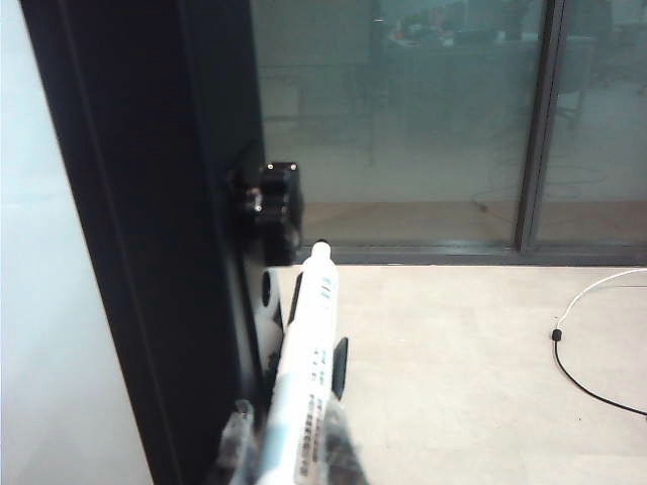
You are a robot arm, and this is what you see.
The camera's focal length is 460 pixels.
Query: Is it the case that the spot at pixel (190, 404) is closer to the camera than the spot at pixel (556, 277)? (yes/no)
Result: yes
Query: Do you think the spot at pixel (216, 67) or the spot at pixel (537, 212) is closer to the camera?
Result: the spot at pixel (216, 67)
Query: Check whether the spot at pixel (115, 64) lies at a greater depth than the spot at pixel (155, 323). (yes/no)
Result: no
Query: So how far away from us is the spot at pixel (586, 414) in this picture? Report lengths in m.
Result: 1.22 m
